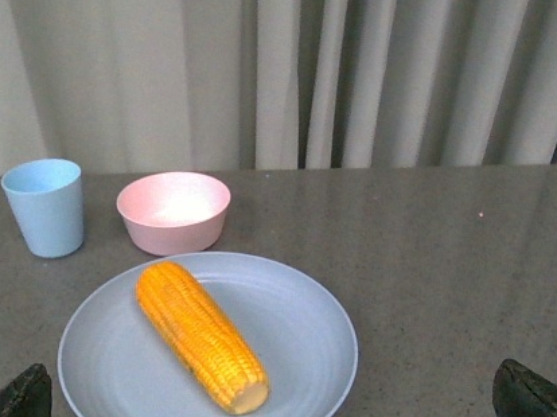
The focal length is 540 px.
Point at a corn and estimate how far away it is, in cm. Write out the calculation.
Pixel: (176, 303)
Edges: (178, 357), (227, 317)
Size in the image = √((227 - 178)² + (357 - 317)²) = 63 px
Physical size ≈ 4.6 cm
Depth = focal length × physical size / size in the image = 540 × 4.6 / 63 = 39.4 cm
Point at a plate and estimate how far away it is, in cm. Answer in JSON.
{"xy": [132, 392], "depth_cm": 39.4}
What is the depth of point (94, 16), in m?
0.63
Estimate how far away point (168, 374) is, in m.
0.41
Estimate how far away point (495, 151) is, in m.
0.74
